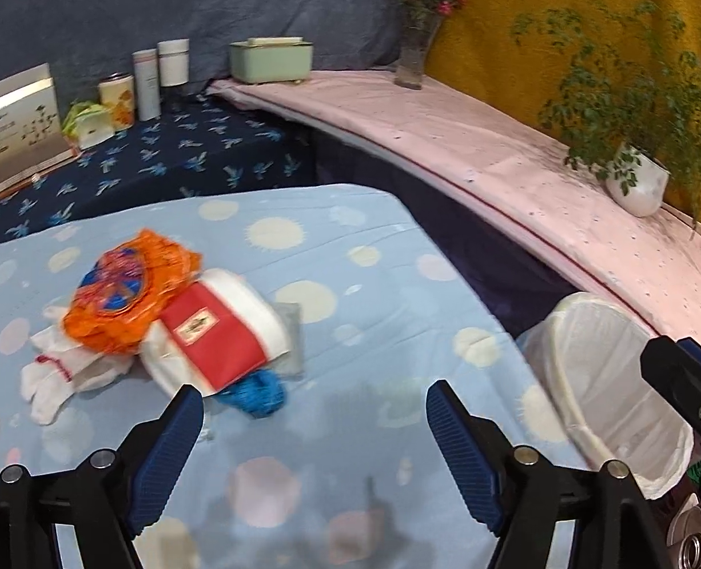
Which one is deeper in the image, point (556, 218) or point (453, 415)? point (556, 218)
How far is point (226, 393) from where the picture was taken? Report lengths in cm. approximately 22.1 centimetres
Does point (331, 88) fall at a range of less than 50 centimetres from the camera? no
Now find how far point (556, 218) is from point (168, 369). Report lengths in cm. approximately 51.1 centimetres
